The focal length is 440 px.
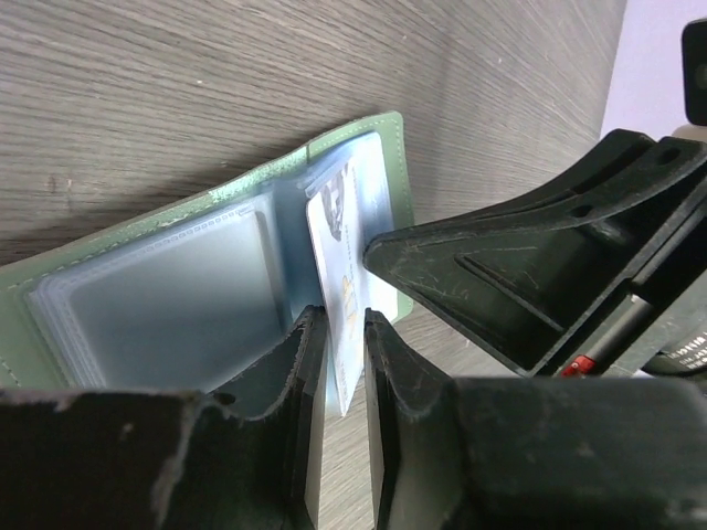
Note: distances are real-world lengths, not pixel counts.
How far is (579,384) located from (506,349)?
0.15 meters

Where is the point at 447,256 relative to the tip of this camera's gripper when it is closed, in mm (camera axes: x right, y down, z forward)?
(39, -22, 17)

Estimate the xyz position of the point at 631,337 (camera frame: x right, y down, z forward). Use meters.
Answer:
(0.099, 0.025, 0.153)

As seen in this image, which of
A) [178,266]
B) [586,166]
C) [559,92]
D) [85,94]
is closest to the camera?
[85,94]

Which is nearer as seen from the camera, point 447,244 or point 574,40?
point 447,244

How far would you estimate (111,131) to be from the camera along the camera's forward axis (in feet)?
0.35

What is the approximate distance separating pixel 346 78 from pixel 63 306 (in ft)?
0.41

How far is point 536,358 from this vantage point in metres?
0.17

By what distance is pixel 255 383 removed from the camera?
8.1 cm

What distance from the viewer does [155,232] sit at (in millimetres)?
118

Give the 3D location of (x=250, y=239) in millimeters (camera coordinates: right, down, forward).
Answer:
(-33, -9, 138)

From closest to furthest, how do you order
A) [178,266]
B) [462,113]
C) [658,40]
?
[178,266]
[462,113]
[658,40]

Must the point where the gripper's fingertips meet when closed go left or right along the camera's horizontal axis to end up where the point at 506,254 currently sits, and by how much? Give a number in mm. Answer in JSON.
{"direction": "right", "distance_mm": 61}

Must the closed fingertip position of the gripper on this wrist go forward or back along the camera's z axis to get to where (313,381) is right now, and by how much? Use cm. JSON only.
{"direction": "back", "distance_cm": 6.1}

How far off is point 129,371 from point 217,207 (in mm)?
53

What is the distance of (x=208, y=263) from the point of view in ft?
0.42

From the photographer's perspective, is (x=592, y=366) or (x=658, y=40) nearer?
(x=592, y=366)

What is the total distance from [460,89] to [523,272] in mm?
125

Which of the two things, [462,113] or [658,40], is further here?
[658,40]

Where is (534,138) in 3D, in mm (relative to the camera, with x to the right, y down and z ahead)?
(148, -106, 355)

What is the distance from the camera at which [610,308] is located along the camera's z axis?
6.00 inches

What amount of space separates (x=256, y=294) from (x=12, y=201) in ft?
0.23

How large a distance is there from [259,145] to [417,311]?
14.4 cm

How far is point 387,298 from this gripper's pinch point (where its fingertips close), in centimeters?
5.3

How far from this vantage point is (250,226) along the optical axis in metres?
0.14

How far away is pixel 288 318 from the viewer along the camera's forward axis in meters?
0.16

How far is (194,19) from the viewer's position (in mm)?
116
